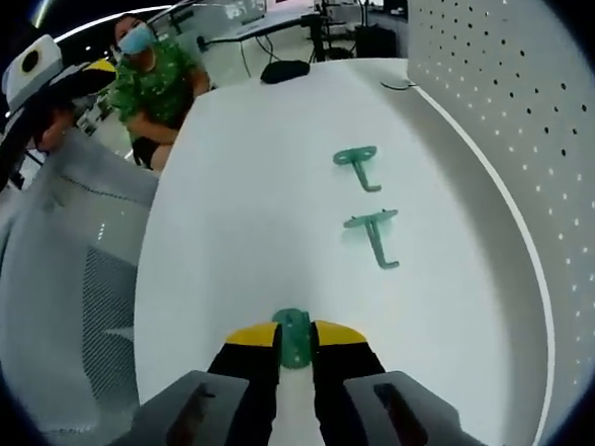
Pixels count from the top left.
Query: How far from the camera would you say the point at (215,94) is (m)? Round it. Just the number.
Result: 0.39
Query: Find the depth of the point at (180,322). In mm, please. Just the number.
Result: 156
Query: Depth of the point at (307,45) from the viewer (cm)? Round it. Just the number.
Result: 282
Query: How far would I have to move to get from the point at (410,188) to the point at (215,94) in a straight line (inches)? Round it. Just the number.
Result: 17
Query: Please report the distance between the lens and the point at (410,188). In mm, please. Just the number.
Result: 183
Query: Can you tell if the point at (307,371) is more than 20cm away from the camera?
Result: no
